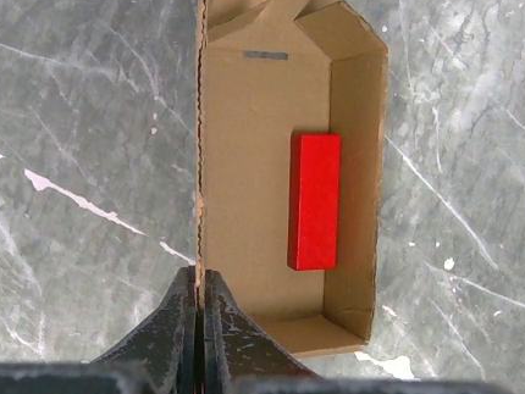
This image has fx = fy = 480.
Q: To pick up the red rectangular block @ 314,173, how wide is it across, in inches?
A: 1.2 in wide.
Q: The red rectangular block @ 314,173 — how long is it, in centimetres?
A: 8.5 cm or so.
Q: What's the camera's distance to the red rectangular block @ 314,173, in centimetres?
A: 30.1 cm or so.
